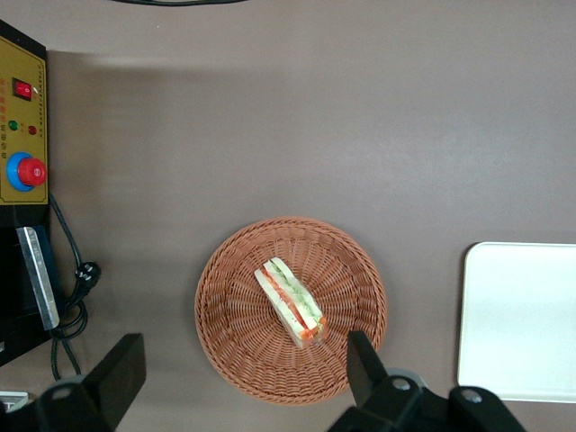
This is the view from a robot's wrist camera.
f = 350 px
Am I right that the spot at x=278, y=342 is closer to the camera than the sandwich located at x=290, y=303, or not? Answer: no
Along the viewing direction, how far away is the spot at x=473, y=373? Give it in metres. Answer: About 0.582 metres from the camera.
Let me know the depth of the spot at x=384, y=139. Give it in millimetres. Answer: Estimated at 564 millimetres.
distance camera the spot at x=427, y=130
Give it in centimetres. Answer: 56.1 centimetres.
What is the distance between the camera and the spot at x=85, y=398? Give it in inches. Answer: I'd estimate 4.2 inches.
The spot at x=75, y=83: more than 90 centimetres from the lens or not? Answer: no
